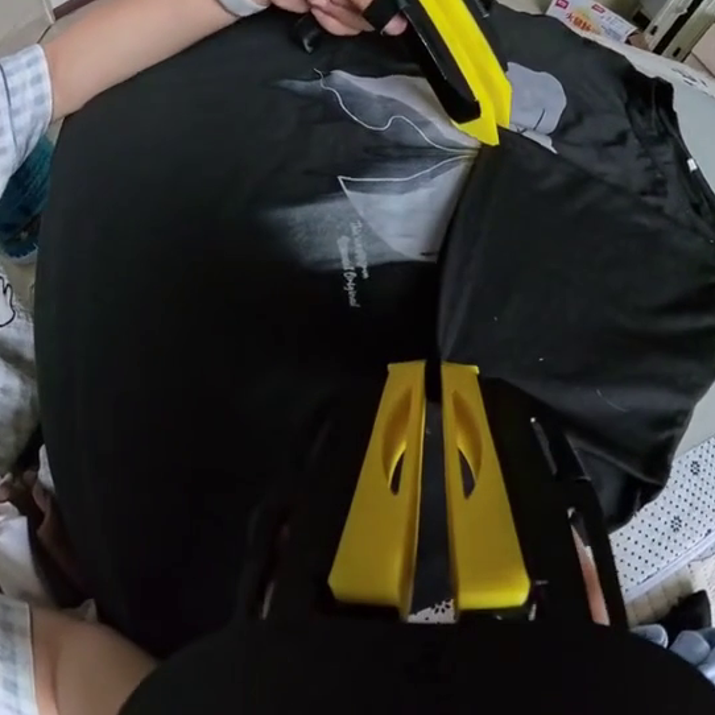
Tell me the distance from the camera to point column 194, row 341. Give it in inches. No need to be exact.
Answer:
approx. 8 inches
Please tell me the depth of point column 483, row 168 as seen from the camera. Give it in inches. No need to be exact.
Answer:
approx. 10 inches
What's the camera's distance to point column 155, row 224, in inches? No need to be exact.
Answer:
approx. 9 inches
How far does the camera sit from point column 577, row 228, in inches? No need to be exact.
Answer:
approx. 9 inches
Roughly how far is point column 577, row 228 from point column 155, row 224 in the actual scene, in inches? No need to be exact.
Answer:
approx. 12 inches
Tell me which of point column 442, row 681 and point column 246, row 187 sits nearer to the lens.
Answer:
point column 442, row 681
